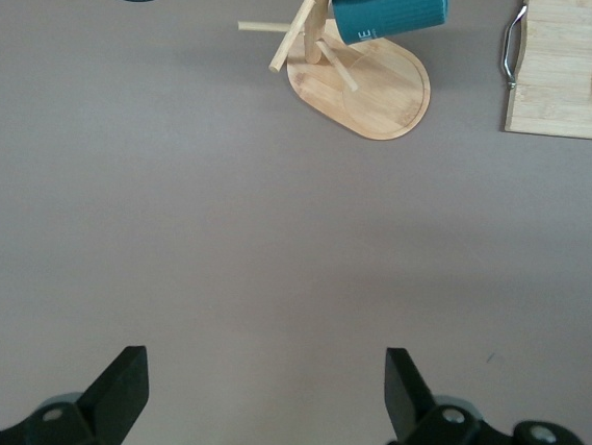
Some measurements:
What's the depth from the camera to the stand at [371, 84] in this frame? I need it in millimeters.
592 millimeters

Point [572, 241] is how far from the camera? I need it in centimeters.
62.9 centimeters

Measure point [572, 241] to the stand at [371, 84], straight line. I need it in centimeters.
39.7 centimeters

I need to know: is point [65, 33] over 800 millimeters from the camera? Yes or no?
No

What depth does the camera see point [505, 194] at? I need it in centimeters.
62.1 centimeters

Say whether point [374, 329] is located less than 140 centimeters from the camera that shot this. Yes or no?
Yes

